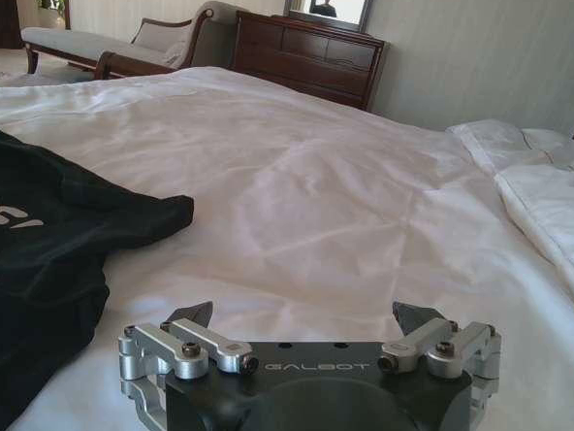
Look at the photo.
<question>From the camera, how far is the shirt located at [38, 249]?</question>
<answer>36.6 cm</answer>
<question>how far is point [446, 175] from the shirt located at [38, 249] in real life</question>
<answer>75.8 cm</answer>
<question>Estimate depth: point [34, 255].</question>
<answer>35.6 cm</answer>
<question>When you look at this picture and think about how far things are from the camera, which would you say is nearer, point [566, 144] or point [348, 27]?</question>
<answer>point [566, 144]</answer>
<question>distance camera point [446, 175]</question>
<answer>82.6 cm</answer>
<question>How far away from the viewer does point [471, 92] sit?</question>
<answer>304.3 cm</answer>
<question>Give me the depth of point [379, 61].</question>
<answer>278.8 cm</answer>
<question>Quick sanity check: point [507, 230] more than 30 cm out from the camera? (Y/N)</question>
<answer>Y</answer>
